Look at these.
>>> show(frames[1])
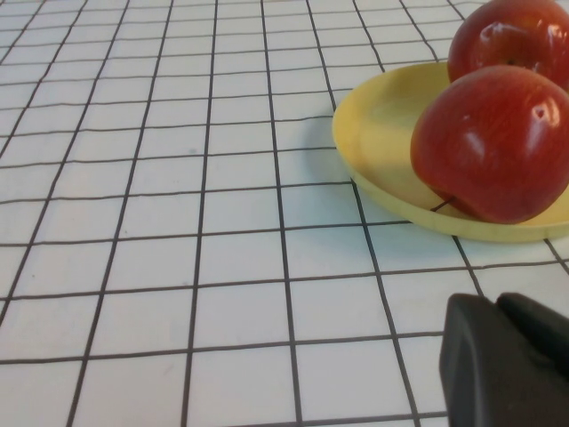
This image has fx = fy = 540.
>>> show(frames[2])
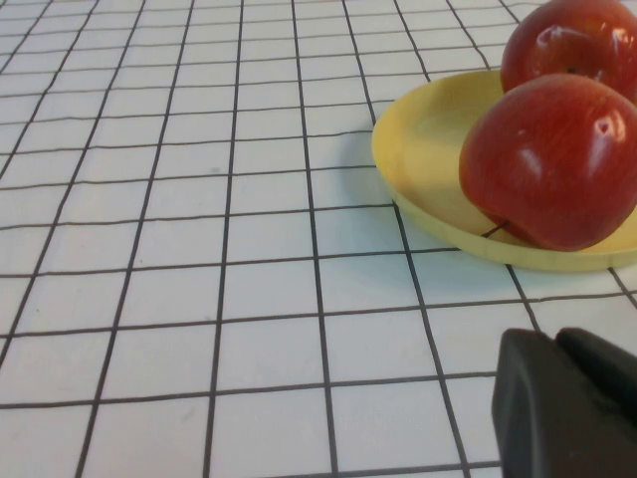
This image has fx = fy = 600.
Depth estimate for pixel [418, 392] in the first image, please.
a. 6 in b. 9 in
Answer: b
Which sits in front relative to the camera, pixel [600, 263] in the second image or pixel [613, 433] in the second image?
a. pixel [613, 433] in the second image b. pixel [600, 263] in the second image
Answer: a
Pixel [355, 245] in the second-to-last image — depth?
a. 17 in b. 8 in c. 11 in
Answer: c
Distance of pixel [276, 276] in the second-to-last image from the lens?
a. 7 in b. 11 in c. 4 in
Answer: b
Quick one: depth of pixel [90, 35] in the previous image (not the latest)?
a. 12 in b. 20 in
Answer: b
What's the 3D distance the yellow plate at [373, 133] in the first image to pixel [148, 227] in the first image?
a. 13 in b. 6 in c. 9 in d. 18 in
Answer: b
